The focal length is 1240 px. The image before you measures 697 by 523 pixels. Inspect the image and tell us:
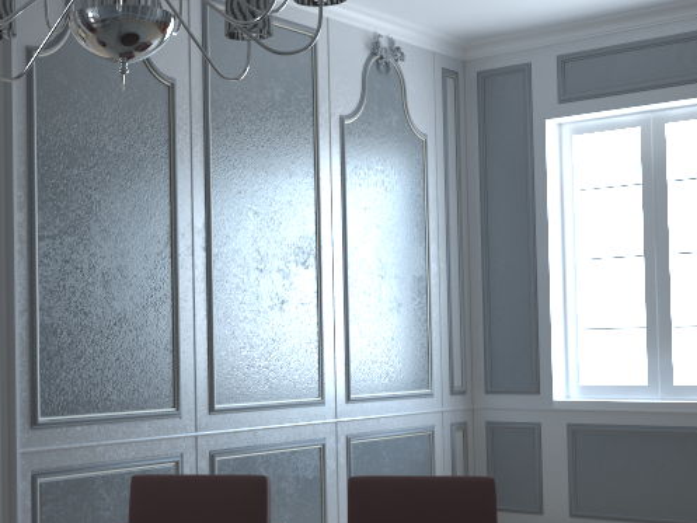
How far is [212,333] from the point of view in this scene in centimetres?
538

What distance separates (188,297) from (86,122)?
897mm

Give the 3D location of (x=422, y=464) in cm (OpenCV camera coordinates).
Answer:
(40, 110, 674)

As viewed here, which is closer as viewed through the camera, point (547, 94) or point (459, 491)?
point (459, 491)

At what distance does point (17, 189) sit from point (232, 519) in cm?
155

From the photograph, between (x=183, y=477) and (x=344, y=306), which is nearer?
(x=183, y=477)

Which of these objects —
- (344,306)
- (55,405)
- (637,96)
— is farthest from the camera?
(637,96)

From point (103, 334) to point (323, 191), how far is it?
1.65 metres

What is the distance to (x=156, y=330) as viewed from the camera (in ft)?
16.8

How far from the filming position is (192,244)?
5336 millimetres

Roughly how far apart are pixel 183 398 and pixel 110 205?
89 cm

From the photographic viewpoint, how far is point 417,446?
6.70 meters

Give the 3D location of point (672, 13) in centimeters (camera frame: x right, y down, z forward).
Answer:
(165, -127, 663)

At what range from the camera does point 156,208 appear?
5.16 meters

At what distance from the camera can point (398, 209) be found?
668 cm

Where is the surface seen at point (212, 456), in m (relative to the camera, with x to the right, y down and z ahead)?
(-0.59, 0.85, 5.34)

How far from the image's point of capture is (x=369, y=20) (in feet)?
21.4

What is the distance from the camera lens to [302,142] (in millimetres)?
6016

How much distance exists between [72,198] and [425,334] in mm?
2626

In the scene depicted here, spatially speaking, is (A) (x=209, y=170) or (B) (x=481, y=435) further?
(B) (x=481, y=435)

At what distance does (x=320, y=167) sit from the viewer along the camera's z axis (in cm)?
613

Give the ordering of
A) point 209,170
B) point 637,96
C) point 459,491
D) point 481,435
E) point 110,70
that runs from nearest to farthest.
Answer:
1. point 459,491
2. point 110,70
3. point 209,170
4. point 637,96
5. point 481,435

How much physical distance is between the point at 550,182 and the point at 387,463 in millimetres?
1826
